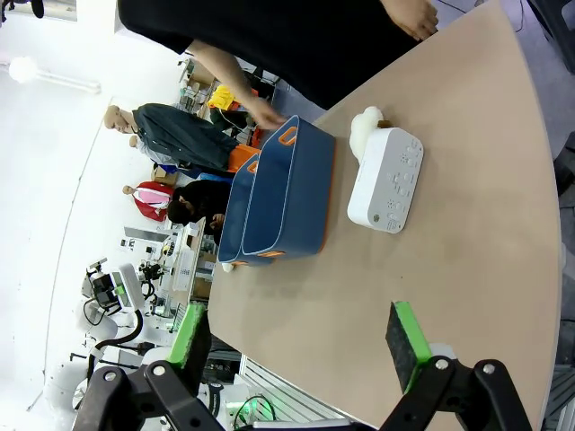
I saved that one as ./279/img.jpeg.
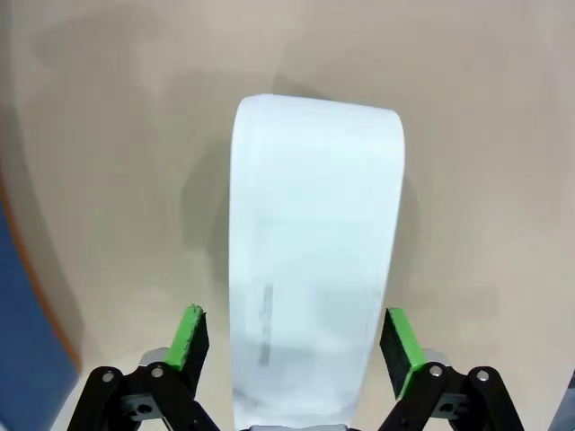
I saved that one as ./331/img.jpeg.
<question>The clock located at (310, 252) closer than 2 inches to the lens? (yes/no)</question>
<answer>no</answer>
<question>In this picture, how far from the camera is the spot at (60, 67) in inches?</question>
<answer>5.4</answer>
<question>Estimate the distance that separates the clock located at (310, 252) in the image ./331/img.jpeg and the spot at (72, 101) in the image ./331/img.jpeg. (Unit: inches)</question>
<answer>6.2</answer>
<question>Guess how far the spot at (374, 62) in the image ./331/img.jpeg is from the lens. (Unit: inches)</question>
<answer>5.2</answer>
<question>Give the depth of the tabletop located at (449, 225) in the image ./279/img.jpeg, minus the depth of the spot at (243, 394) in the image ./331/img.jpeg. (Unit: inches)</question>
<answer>10.0</answer>
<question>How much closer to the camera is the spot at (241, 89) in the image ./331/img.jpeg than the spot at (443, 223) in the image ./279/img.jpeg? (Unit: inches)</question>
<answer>8.9</answer>
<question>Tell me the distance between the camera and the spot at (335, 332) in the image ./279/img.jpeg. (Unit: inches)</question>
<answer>19.5</answer>
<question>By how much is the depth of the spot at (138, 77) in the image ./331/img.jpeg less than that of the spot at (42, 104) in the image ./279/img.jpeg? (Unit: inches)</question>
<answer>128.3</answer>
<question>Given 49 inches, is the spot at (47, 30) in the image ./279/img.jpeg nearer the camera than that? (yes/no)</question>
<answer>no</answer>
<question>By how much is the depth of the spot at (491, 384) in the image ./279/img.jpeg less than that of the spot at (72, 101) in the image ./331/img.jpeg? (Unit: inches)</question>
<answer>2.7</answer>
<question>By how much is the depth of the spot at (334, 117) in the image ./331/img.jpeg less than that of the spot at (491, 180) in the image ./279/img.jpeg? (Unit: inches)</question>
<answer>9.3</answer>
